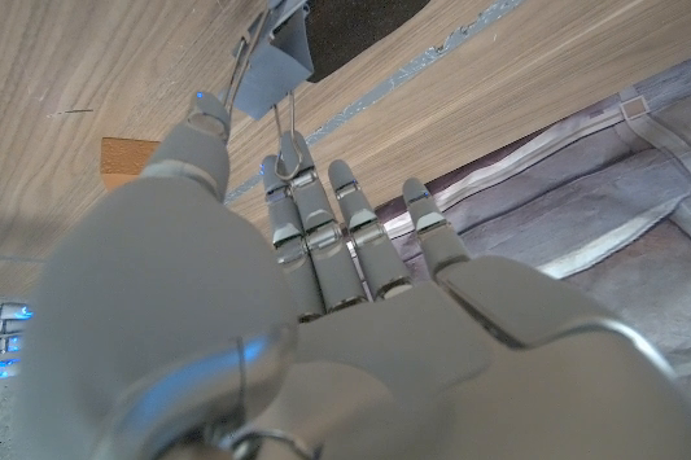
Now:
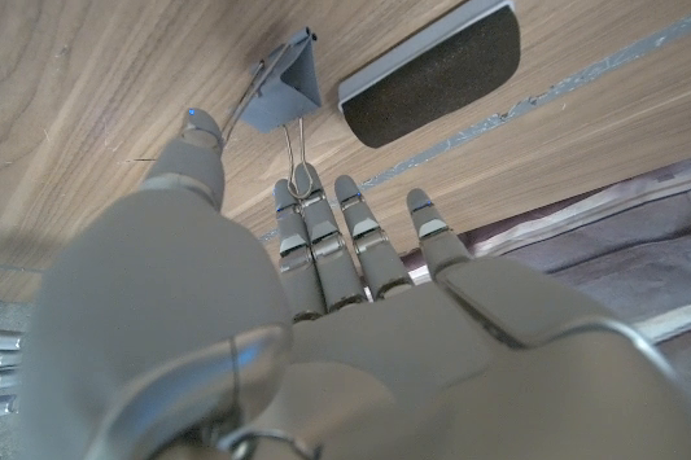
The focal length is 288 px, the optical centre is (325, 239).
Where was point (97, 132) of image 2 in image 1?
[17, 78]
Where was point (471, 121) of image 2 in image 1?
[409, 55]
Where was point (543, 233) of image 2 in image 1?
[495, 179]
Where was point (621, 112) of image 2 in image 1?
[548, 42]
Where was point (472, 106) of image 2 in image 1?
[408, 38]
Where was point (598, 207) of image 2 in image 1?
[541, 148]
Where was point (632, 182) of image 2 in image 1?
[568, 120]
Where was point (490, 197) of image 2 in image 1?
[442, 143]
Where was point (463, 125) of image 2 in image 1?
[403, 60]
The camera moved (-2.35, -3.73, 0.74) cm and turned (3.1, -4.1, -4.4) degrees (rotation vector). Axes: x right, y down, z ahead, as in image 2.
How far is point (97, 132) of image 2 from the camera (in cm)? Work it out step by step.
In image 1: (17, 78)
Lens distortion: small, but non-square pixels can throw off triangulation
Depth by eye ≈ 23.0 cm
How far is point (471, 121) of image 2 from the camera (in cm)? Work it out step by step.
In image 1: (409, 55)
Lens distortion: small, but non-square pixels can throw off triangulation
Depth by eye ≈ 26.6 cm
